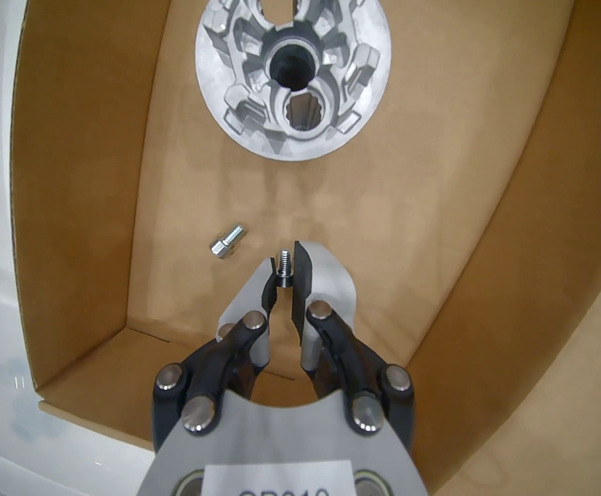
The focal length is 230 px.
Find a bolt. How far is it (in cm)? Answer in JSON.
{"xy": [284, 271], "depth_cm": 12.1}
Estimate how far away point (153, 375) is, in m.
0.135
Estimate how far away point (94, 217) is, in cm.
10.9
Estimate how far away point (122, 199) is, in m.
0.123
